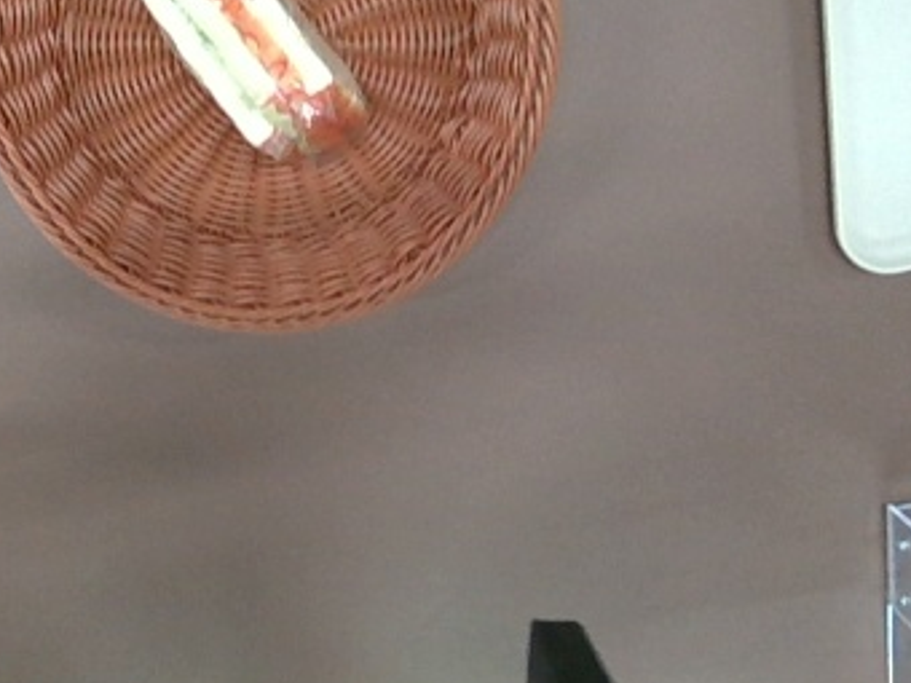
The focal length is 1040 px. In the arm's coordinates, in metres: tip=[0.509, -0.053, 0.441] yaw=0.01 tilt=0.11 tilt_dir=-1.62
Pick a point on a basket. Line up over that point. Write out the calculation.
Basket: at (84, 183)
Spot straight below the gripper: (284, 185)
Gap right in the image ≈ -0.108 m
Gap up in the image ≈ 0.005 m
Image right, in the arm's axes = (cos(yaw), sin(yaw)) = (cos(0.01), sin(0.01)) = (1.000, 0.010)
Image up, in the arm's axes = (-sin(yaw), cos(yaw)) = (-0.010, 1.000)
Move = gap right × image right + gap up × image up = -0.108 × (1.000, 0.010) + 0.005 × (-0.010, 1.000) = (-0.108, 0.004) m
Goal = tip + move = (0.509, -0.053) + (-0.108, 0.004) = (0.401, -0.049) m
Length of the move = √((-0.108)² + 0.004²) = 0.108 m
Lined up before the move (within 0.02 m)? 0.108 ≥ 0.02, so no
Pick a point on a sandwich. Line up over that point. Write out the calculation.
Sandwich: at (245, 30)
Spot straight below the gripper: (284, 185)
Gap right in the image ≈ -0.014 m
Gap up in the image ≈ 0.085 m
Image right, in the arm's axes = (cos(yaw), sin(yaw)) = (cos(0.01), sin(0.01)) = (1.000, 0.010)
Image up, in the arm's axes = (-sin(yaw), cos(yaw)) = (-0.010, 1.000)
Move = gap right × image right + gap up × image up = -0.014 × (1.000, 0.010) + 0.085 × (-0.010, 1.000) = (-0.015, 0.085) m
Goal = tip + move = (0.509, -0.053) + (-0.015, 0.085) = (0.494, 0.032) m
Length of the move = √((-0.015)² + 0.085²) = 0.086 m
Lined up before the move (within 0.02 m)? 0.086 ≥ 0.02, so no
